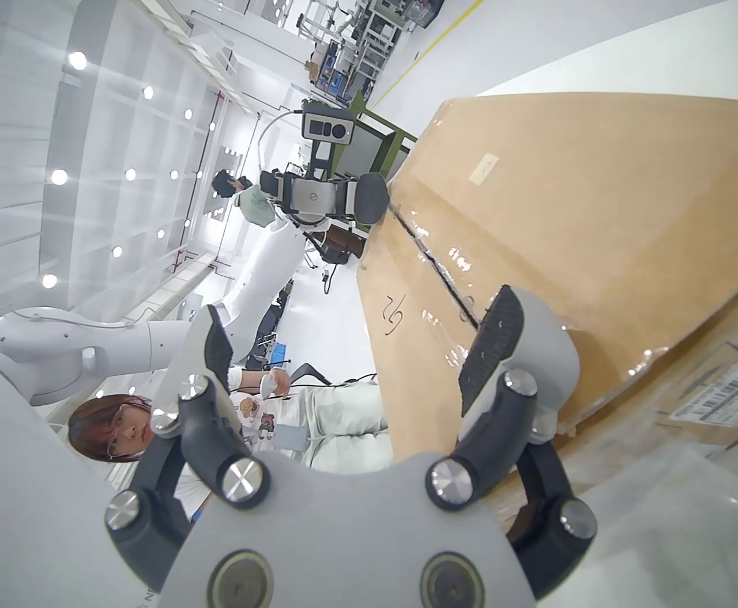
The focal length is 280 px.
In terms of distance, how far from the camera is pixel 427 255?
0.720 feet

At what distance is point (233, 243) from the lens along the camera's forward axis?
6.155 metres

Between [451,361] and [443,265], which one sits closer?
[451,361]

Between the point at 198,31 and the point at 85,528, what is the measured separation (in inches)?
280.90

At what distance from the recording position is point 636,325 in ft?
0.264

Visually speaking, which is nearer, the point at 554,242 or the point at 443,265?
the point at 554,242

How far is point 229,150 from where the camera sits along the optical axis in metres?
6.237

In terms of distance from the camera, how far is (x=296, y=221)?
1.248 ft

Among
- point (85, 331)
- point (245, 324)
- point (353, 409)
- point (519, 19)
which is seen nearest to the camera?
point (85, 331)

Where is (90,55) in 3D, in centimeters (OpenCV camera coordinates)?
(-360.8, -324.3, 326.2)

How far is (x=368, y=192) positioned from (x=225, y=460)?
1.007ft

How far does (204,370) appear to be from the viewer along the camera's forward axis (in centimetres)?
8.6

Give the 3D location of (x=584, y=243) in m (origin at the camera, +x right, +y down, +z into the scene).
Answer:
(0.090, -0.021, 0.105)

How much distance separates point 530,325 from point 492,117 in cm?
18.4

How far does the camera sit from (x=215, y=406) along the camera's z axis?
75mm

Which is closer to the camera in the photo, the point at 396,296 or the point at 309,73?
the point at 396,296

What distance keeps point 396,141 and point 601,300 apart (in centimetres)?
181.2

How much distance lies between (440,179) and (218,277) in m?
6.758

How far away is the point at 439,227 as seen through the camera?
0.214 meters

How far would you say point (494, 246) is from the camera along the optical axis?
0.149 meters

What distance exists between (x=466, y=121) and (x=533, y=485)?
0.254 meters

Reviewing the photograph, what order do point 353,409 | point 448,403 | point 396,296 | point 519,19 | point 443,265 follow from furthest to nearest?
point 519,19 → point 353,409 → point 396,296 → point 443,265 → point 448,403

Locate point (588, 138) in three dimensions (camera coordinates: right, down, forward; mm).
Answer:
(105, -71, 116)
